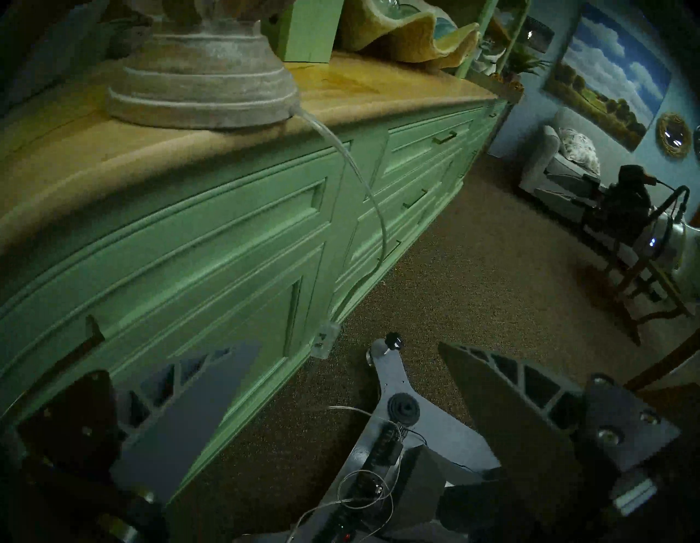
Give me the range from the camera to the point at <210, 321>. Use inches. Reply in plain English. 12.0 inches, roughly.
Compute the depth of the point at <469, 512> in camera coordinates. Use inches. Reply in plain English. 16.5 inches.
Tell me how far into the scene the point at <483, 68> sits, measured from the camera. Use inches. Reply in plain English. The camera is 43.2 inches from the point at <483, 68>.
